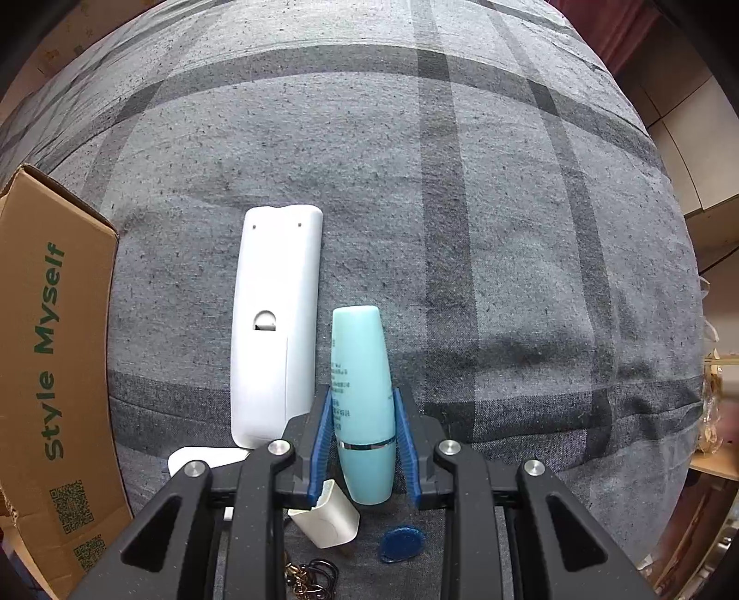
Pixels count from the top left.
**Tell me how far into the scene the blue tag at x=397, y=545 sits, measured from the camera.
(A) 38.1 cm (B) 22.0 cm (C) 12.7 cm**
(C)

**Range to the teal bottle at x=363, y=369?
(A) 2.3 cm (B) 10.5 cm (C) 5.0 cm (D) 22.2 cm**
(B)

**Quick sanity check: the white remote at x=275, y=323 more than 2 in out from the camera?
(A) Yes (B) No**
(A)

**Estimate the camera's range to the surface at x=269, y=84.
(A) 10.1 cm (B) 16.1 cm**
(B)

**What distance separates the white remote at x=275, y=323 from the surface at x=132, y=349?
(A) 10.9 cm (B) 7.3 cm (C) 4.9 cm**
(A)

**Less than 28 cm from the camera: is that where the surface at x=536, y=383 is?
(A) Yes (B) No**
(A)

